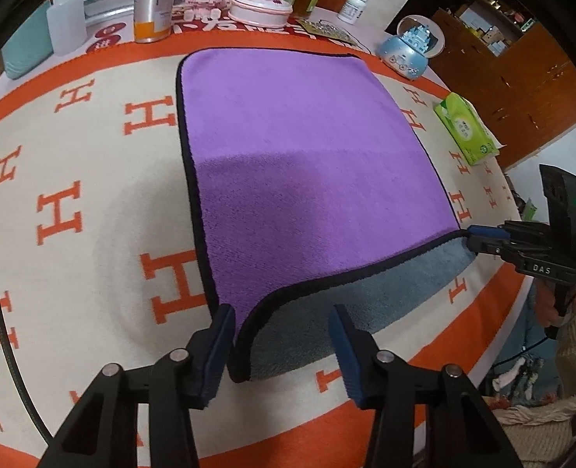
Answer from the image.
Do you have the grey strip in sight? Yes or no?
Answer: yes
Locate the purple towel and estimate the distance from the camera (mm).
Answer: 303,149, 194 mm
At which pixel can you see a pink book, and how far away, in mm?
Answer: no pink book in this image
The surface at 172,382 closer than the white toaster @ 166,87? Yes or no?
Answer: no white toaster in view
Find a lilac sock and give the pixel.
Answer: not in this picture
